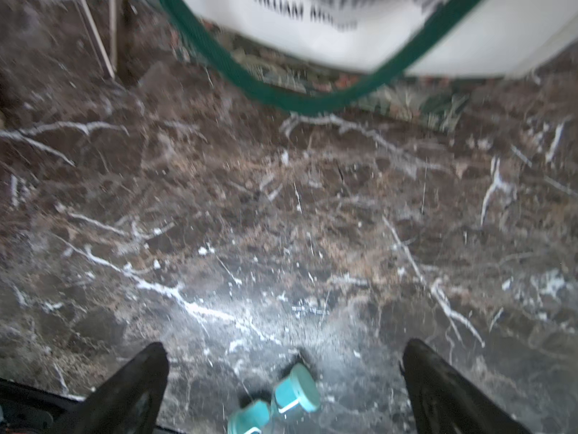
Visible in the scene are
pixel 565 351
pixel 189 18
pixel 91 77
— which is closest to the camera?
pixel 189 18

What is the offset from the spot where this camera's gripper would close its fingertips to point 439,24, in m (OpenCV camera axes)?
(0.073, -0.136, 0.021)

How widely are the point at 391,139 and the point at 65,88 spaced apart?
41.9 centimetres

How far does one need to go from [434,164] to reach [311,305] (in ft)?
0.681

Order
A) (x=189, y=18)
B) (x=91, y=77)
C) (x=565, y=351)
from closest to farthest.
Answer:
(x=189, y=18) → (x=565, y=351) → (x=91, y=77)

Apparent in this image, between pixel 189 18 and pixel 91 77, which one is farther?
pixel 91 77

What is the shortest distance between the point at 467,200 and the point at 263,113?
253 mm

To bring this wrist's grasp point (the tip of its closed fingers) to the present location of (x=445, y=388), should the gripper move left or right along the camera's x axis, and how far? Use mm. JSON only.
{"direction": "right", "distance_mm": 47}

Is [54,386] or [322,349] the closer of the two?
[322,349]

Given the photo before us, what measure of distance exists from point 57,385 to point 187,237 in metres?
0.262

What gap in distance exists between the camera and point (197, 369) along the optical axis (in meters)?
0.305

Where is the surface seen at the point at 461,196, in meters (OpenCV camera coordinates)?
(0.194, -0.022, 0.276)

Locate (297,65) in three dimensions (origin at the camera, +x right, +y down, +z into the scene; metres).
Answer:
(0.009, -0.162, 0.278)

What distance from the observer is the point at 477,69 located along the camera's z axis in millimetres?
183

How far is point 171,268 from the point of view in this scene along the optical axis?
0.305 m

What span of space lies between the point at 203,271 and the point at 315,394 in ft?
0.607

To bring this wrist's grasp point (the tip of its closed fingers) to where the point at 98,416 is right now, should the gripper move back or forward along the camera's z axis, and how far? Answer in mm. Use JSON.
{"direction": "back", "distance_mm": 33}

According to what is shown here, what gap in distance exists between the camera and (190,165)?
0.301 m

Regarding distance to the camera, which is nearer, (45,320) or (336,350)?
(336,350)

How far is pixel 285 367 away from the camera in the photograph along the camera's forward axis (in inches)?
11.63

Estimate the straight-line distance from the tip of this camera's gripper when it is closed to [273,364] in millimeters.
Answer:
234

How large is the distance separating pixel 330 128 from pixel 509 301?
0.270 meters

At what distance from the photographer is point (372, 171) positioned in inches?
11.17

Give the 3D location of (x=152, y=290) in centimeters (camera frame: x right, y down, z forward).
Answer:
(-17.4, 8.8, 30.7)

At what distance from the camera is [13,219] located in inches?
12.67

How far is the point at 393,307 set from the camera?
0.932ft

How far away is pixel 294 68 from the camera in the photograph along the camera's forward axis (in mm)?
280
